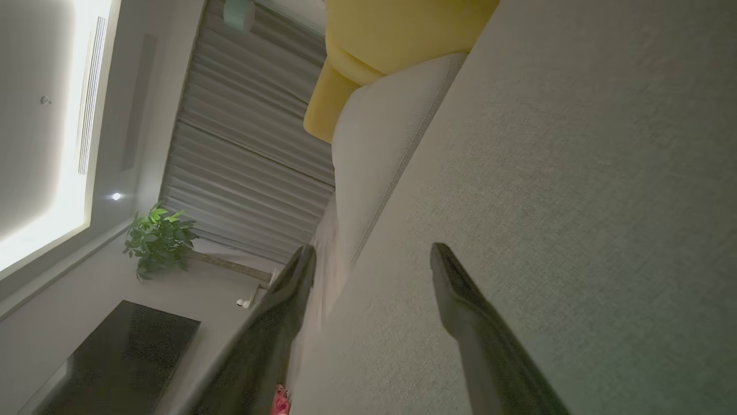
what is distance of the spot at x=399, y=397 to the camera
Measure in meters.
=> 0.228 meters.
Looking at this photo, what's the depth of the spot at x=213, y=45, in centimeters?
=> 311.2 centimeters.
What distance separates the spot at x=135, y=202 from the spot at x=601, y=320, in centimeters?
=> 471.7 centimeters.
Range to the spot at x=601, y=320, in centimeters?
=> 12.7 centimeters.
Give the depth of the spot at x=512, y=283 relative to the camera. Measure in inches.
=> 6.8 inches.
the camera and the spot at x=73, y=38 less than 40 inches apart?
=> No.
